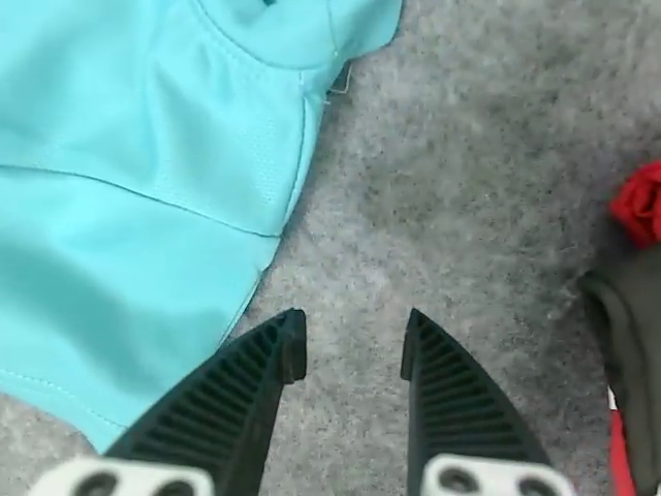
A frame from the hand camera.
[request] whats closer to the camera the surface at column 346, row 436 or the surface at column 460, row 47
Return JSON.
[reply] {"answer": "surface at column 460, row 47"}
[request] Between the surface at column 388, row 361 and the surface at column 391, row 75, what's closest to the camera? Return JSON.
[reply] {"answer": "surface at column 391, row 75"}
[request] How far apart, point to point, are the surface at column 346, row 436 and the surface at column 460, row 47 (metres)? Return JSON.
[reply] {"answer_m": 0.148}
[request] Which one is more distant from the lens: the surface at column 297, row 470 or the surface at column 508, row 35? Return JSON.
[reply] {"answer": "surface at column 297, row 470"}
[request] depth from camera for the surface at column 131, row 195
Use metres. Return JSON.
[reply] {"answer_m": 0.157}
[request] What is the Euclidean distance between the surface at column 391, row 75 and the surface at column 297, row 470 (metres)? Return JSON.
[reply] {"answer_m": 0.153}
